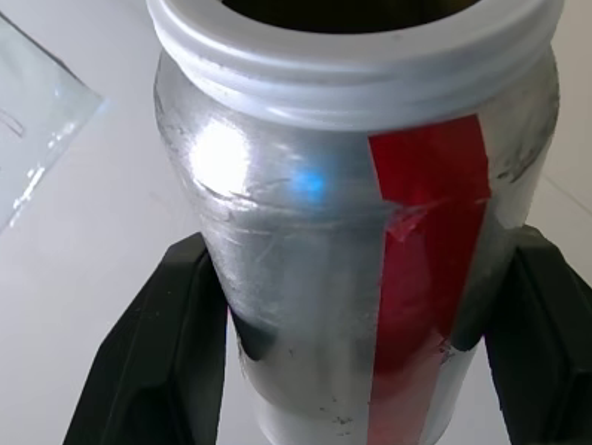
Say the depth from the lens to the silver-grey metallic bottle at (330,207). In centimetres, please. ~6.4 centimetres.
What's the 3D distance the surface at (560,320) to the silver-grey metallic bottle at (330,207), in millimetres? ~41 millimetres.
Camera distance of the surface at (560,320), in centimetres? ~8.3 centimetres.
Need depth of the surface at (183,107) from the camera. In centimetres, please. ~6.9 centimetres.
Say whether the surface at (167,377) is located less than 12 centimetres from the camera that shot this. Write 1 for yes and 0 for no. 1
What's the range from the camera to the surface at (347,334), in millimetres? ~83 millimetres.
